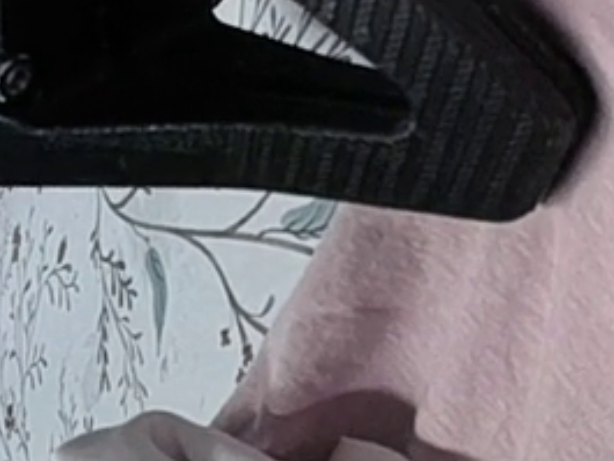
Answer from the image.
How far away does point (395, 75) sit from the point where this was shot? 7.3 cm
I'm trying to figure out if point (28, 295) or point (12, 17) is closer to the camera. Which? point (12, 17)
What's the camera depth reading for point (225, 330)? 15.0 cm
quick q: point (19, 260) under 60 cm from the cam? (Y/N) Y
